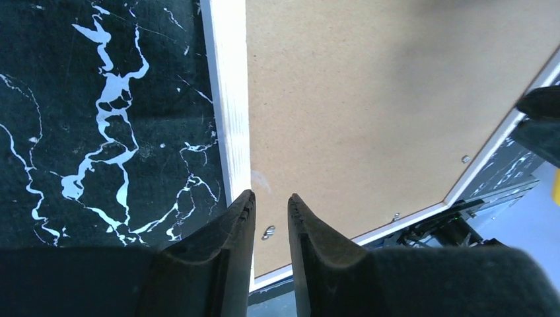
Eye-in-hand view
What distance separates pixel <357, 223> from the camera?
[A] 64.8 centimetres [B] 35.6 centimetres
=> B
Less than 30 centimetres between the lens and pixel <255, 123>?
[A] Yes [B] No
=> A
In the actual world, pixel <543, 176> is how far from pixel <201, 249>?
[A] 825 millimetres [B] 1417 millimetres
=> A
